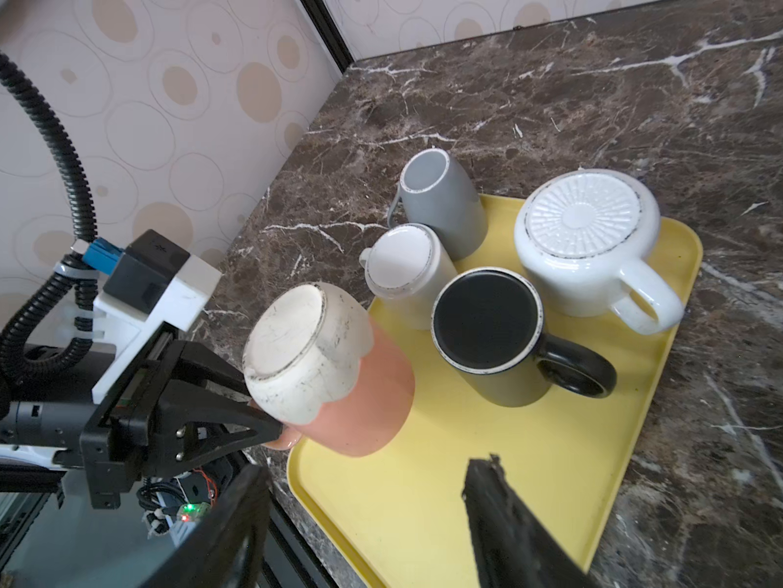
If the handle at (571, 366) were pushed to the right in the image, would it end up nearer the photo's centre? no
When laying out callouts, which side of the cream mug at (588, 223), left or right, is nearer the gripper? left
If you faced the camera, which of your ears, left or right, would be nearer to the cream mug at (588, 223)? left
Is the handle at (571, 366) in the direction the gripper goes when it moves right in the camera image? yes
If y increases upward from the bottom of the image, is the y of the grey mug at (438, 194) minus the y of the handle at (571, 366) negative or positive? positive
